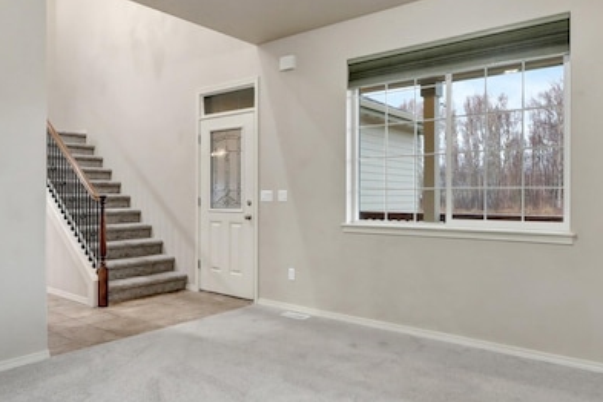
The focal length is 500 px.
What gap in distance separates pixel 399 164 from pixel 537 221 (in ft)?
3.90

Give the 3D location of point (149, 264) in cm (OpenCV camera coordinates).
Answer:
(-169, 71, 565)

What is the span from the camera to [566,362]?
322 cm

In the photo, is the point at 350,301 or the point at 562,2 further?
the point at 350,301

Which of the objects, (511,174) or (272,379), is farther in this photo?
(511,174)

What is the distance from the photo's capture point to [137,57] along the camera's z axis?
640cm

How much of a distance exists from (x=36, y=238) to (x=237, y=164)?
7.64ft

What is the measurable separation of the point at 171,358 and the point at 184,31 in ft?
12.7

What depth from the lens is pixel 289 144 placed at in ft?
15.6

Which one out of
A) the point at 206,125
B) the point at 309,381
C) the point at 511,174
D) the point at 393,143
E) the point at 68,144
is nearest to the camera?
the point at 309,381

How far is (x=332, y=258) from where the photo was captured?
4.48 metres

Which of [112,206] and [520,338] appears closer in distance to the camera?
[520,338]

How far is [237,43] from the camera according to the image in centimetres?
527

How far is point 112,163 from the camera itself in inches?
267

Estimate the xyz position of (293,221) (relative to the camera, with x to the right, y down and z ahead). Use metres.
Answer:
(-0.07, 0.19, 4.75)

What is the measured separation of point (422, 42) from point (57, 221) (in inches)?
162

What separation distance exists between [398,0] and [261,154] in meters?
1.95

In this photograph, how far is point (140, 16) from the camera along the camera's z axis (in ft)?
20.9

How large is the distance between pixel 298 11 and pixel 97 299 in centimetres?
331

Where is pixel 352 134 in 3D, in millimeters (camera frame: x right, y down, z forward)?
(448, -589, 4379)

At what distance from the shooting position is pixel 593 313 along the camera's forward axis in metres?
3.13

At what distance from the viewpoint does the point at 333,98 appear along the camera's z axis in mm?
4415

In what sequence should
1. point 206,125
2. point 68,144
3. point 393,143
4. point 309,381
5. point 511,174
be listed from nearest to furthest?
point 309,381 < point 511,174 < point 393,143 < point 206,125 < point 68,144
